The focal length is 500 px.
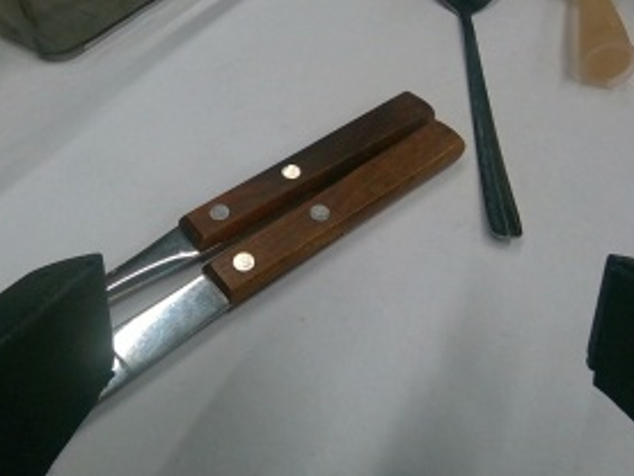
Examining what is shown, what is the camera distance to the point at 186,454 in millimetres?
115

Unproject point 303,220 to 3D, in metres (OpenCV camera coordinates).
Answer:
(-0.004, -0.005, 0.145)

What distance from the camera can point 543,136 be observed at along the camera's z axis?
189 mm

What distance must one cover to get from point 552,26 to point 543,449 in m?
0.197

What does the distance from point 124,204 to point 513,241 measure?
0.407 feet

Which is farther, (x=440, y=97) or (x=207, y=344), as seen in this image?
(x=440, y=97)

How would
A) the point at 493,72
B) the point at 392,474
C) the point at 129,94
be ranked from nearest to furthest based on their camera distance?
the point at 392,474 → the point at 129,94 → the point at 493,72

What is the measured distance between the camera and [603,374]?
82 mm

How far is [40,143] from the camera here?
0.169m

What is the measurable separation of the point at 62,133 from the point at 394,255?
0.402 ft

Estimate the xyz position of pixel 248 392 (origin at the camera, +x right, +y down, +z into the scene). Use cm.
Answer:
(-1.7, 3.9, 12.5)

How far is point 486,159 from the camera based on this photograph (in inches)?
6.94

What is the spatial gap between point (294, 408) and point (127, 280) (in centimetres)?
5.7

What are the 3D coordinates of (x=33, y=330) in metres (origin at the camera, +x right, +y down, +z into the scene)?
(-0.036, 0.012, 0.062)

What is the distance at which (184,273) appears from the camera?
140 millimetres

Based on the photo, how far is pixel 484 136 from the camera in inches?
7.23

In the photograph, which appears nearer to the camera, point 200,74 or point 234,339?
point 234,339

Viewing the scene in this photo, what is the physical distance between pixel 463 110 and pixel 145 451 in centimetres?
16.0

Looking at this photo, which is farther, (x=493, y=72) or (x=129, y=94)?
(x=493, y=72)

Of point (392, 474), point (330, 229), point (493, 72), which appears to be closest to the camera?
point (392, 474)

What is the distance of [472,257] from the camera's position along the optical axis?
15.4 cm

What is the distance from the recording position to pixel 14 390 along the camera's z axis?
59 mm

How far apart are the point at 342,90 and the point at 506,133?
65mm
